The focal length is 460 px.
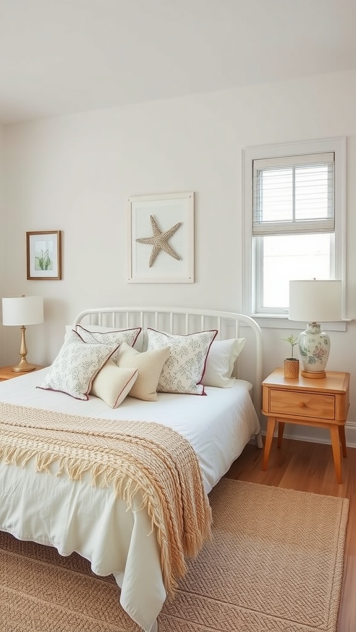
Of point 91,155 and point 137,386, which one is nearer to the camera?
point 137,386

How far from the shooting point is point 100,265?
4.06 m

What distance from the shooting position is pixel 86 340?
3.32 m

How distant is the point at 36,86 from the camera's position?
3.50 metres

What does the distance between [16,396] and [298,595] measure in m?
1.85

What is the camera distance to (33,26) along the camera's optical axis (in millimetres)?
2643

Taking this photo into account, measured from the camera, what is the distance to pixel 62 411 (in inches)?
98.7

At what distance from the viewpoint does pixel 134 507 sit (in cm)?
161

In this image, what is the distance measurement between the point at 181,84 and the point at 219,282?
148 cm

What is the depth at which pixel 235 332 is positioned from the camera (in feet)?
11.5

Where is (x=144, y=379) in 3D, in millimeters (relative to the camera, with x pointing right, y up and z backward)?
(-203, -385, -2799)

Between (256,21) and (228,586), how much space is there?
2.82 m

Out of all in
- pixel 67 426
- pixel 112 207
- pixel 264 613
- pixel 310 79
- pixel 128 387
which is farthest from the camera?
pixel 112 207

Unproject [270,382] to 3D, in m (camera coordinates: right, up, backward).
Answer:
(0.59, -0.43, -2.95)

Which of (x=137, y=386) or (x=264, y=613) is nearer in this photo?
(x=264, y=613)

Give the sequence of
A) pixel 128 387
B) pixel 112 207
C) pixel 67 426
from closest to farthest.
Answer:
pixel 67 426
pixel 128 387
pixel 112 207

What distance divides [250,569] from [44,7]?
2932 millimetres

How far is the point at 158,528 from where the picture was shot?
1.62 m

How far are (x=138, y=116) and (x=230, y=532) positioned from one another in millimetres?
3169

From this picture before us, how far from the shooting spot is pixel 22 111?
4.04m

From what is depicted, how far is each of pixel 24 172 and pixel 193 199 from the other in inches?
69.4

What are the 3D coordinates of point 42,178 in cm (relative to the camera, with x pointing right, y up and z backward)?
(-124, 126, -426)

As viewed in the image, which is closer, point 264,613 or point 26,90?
point 264,613
